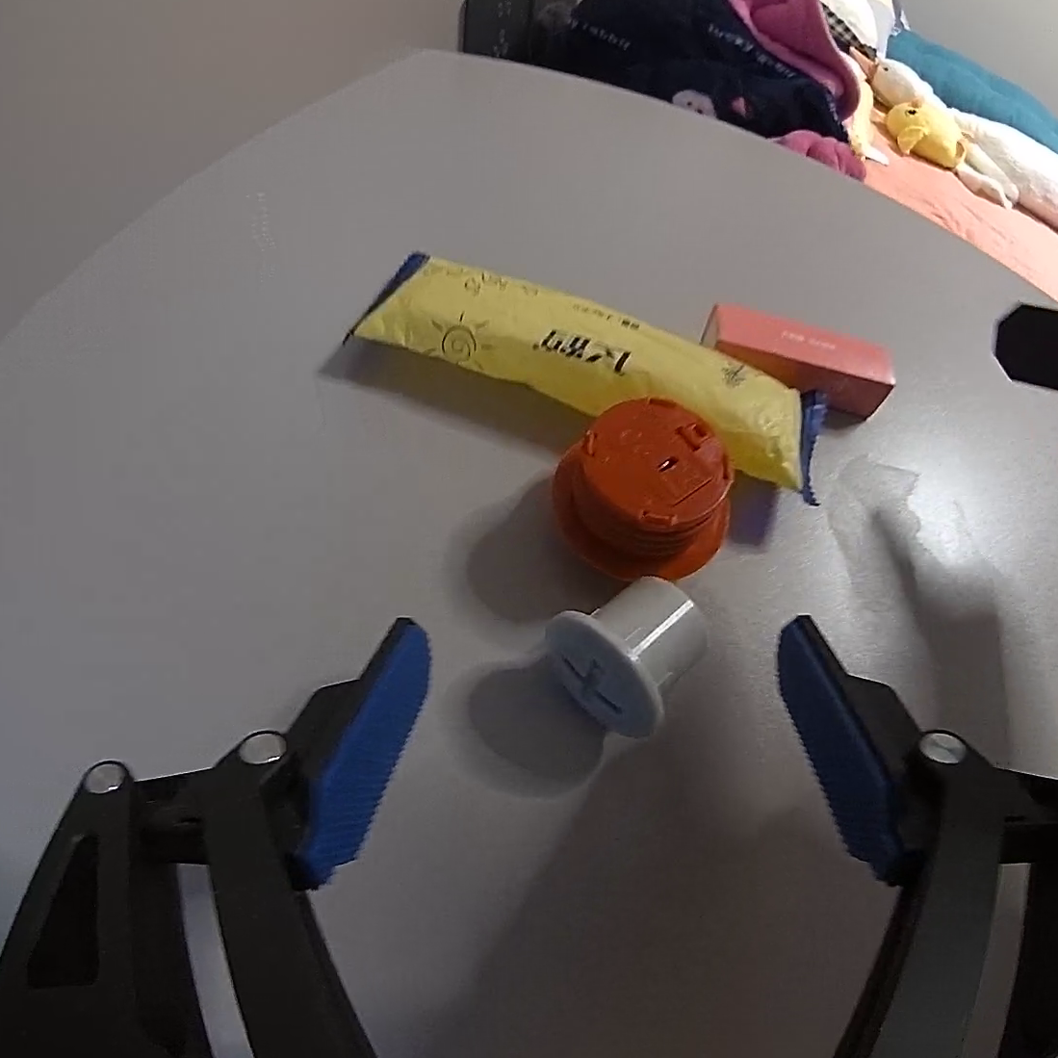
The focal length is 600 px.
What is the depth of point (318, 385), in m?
0.168
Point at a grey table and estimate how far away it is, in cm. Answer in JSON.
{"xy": [121, 456], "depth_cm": 14.2}
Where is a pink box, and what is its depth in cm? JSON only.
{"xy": [802, 357], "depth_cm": 17.9}
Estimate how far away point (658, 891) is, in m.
0.113
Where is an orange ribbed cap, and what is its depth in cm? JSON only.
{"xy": [648, 486], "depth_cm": 13.0}
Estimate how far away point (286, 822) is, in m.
0.060
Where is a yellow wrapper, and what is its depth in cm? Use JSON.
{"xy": [564, 350], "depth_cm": 15.8}
